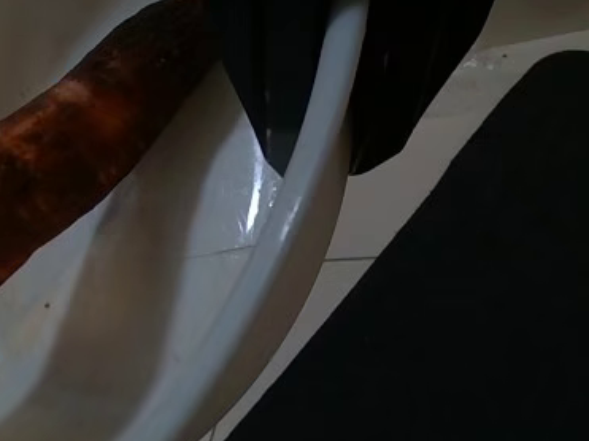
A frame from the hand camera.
### Is distance camera to the white bowl at <5, 59> smaller than 0.1 m?
No

### Distance, point <313, 164> to the white bowl at <5, 59>?
About 0.126 m

### Can you tell how far point <304, 145> is from the camera?
About 0.067 m

### Give the depth of point <107, 237> relative to the camera.
About 0.135 m

### between point <237, 32> and point <38, 403> which is further from camera
Point <38, 403>

### Give me the range from the camera to point <358, 157>.
About 0.086 m

### Estimate the distance from the camera to point <345, 13>.
About 0.067 m

### How much distance separates the camera from point <313, 164>?
About 0.066 m

